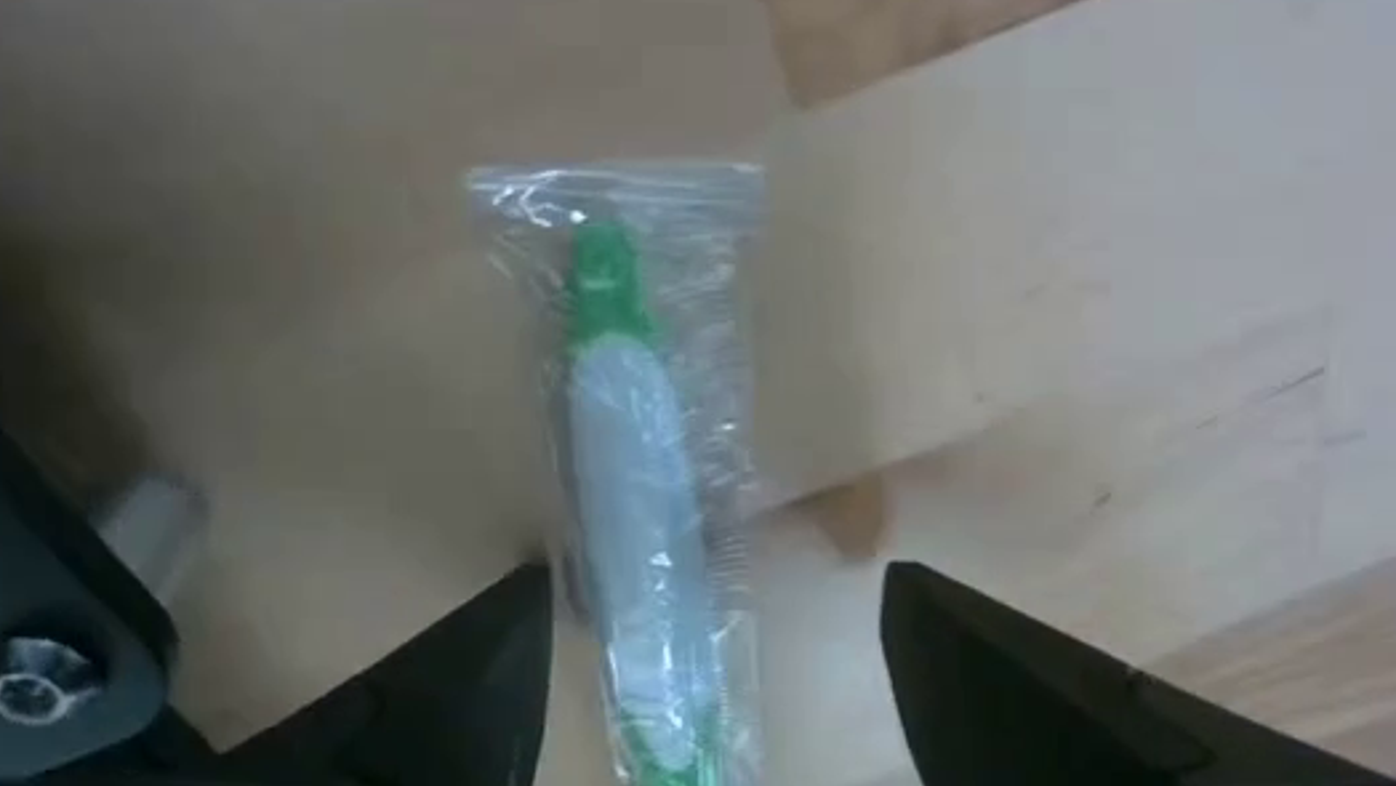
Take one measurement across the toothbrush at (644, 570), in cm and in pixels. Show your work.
True span ≈ 1.4 cm
Endpoints: (591, 579), (704, 561)
Apparent span = √((704 − 591)² + (579 − 561)²) = 114 px
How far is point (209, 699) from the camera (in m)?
0.111
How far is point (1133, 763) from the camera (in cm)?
6.1
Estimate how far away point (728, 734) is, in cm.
12.0
